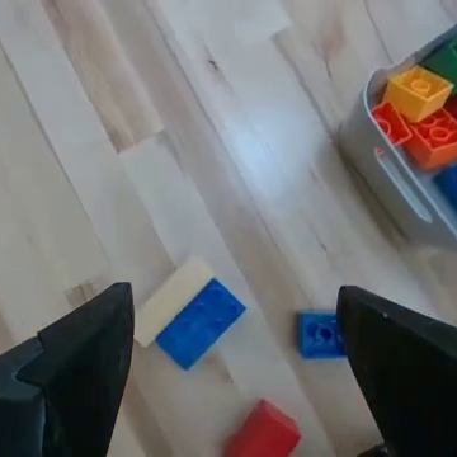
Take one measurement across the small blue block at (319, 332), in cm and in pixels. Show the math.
Real size ≈ 3.3 cm
Opposite edges: (318, 311), (321, 358)
Size in the image = √((321 - 318)² + (358 - 311)²) = 47 px
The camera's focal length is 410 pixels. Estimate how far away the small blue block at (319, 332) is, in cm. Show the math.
Distance = focal length × real size / size in the image = 410 × 3.3 / 47 = 28.8 cm
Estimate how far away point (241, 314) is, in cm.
31.9
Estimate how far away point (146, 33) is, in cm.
33.7
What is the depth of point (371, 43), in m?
0.33
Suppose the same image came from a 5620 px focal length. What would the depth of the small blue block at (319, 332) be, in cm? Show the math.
Distance = focal length × real size / size in the image = 5620 × 3.3 / 47 = 394.6 cm
